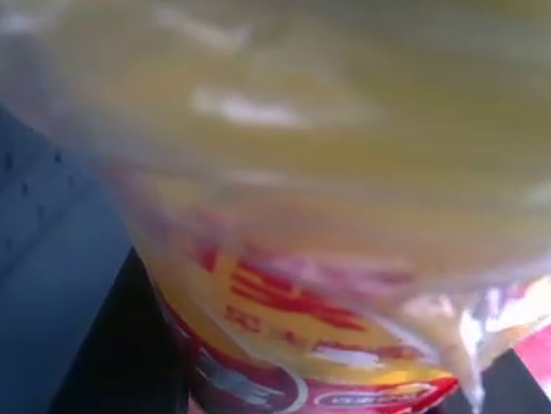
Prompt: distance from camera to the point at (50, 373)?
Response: around 27.4 centimetres

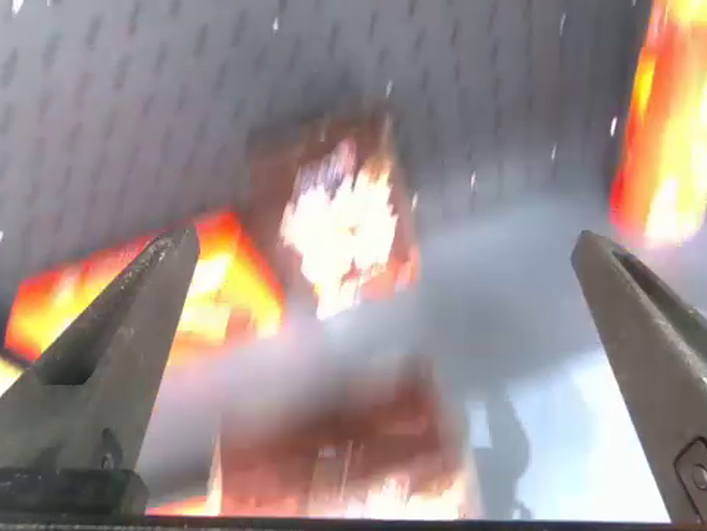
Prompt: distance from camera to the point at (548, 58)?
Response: around 34.2 centimetres

